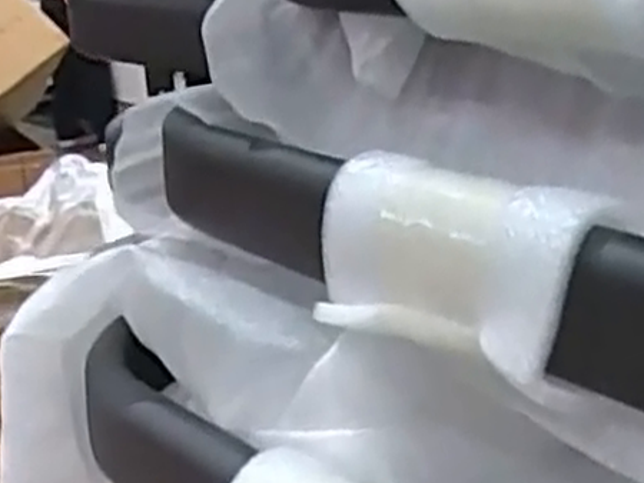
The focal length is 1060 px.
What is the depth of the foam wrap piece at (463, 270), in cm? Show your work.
Endpoints: (323, 215), (565, 292)
Physical size ~ 6.6 cm
Apparent size = sqrt((565 - 323)**2 + (292 - 215)**2) = 254 px
Depth = focal length * physical size / apparent size = 1060 * 6.6 / 254 = 27.5 cm
